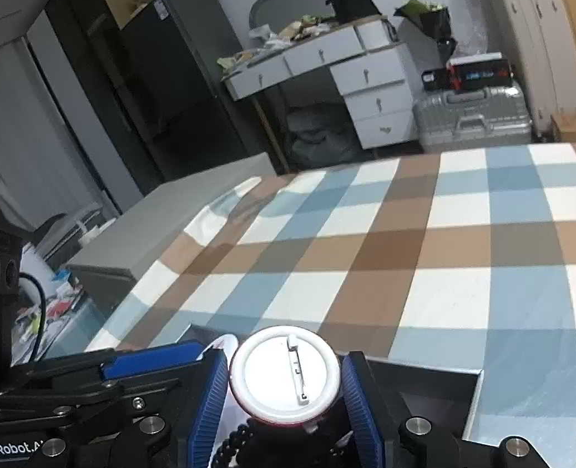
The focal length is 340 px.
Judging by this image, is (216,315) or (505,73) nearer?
(216,315)

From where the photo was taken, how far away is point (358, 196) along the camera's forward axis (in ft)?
1.420

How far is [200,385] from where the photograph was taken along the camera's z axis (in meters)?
0.091

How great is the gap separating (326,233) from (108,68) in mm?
2574

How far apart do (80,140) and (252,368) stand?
132.70 inches

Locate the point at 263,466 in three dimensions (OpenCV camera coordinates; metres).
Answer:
(-0.011, 0.105, 0.130)

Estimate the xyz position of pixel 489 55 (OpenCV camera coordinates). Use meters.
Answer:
(0.741, -0.689, 0.989)

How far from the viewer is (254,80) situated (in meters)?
1.721

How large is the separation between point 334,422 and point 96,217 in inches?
68.93

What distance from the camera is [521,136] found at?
105.3 centimetres

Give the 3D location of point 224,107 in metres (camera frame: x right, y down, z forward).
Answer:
(-0.365, -0.745, 1.885)

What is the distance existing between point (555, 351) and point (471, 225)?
0.514 ft

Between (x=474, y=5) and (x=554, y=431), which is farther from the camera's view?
(x=474, y=5)

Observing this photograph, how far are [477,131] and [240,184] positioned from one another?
1.022 meters

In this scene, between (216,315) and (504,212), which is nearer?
(504,212)

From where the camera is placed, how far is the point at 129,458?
0.058m

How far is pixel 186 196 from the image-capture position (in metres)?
0.637

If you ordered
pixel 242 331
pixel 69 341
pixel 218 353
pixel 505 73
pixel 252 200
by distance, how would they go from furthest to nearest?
pixel 505 73
pixel 69 341
pixel 252 200
pixel 242 331
pixel 218 353

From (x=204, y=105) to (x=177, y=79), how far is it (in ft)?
0.838

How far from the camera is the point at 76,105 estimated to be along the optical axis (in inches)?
97.17

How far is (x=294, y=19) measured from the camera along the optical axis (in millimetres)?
1765

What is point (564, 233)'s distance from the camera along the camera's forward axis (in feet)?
0.724

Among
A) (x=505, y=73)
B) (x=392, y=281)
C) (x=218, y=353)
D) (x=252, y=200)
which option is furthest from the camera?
(x=505, y=73)
